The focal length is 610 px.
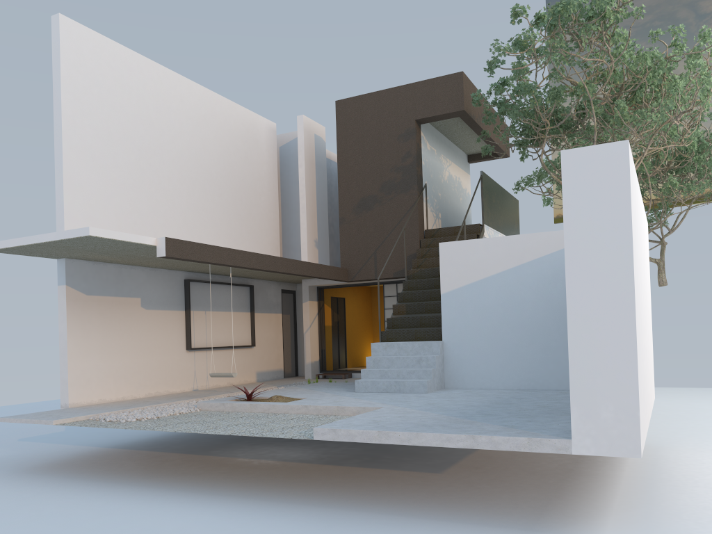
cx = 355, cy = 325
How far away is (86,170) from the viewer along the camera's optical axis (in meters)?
9.35

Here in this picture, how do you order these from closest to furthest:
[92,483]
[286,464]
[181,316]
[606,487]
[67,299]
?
1. [606,487]
2. [92,483]
3. [286,464]
4. [67,299]
5. [181,316]

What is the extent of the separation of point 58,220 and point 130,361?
2.44 meters

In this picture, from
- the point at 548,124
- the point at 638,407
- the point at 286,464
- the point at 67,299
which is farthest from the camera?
the point at 548,124

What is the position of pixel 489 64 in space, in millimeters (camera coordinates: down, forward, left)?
(-3639, 8568, -1858)

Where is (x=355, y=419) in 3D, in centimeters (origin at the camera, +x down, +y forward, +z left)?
(96, 626, 0)

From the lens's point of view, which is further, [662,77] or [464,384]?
[662,77]

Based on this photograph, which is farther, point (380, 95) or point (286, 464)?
point (380, 95)

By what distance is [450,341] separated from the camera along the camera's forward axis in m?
9.38

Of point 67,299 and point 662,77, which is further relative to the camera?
point 662,77

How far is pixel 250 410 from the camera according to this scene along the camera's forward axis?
8139 millimetres

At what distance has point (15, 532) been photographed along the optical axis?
5.33 meters

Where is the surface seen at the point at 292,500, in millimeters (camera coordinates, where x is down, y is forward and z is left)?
(1738, 6088, 631)

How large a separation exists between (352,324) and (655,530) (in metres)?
10.8

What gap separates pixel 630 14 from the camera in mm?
7928

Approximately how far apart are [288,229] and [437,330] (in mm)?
6198

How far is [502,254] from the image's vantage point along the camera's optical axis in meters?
9.02

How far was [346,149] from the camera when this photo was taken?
41.4 ft

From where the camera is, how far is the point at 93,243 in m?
7.70

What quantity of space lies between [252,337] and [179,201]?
3.19 meters

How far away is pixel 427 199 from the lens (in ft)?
40.7

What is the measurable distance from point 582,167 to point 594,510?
9.72 feet

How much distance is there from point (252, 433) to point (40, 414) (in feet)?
12.2
